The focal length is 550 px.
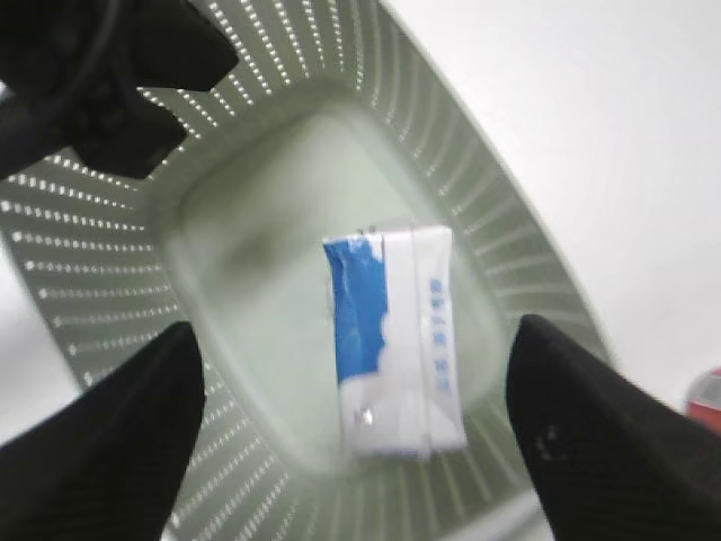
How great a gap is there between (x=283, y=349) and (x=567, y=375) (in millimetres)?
254

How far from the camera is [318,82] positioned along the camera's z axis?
1.116 ft

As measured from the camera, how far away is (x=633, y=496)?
7.2 centimetres

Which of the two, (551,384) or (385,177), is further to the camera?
(385,177)

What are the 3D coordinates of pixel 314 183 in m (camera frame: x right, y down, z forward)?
(-0.030, -0.041, 0.341)

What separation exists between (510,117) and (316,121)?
11.9 centimetres

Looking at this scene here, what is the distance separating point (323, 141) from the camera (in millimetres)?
343

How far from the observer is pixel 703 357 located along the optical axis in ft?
0.998

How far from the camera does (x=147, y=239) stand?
331mm

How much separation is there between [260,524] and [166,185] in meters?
0.199

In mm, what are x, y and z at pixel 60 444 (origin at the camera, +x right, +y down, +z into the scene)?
(-41, 26, 75)

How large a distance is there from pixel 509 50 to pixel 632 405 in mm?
295

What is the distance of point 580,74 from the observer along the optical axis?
330 millimetres

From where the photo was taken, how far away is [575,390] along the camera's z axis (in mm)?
90

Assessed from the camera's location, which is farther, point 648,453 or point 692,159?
point 692,159

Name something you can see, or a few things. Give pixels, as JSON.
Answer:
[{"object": "milk", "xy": [394, 331]}]

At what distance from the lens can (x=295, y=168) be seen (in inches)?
13.50

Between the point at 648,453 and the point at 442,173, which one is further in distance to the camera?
the point at 442,173
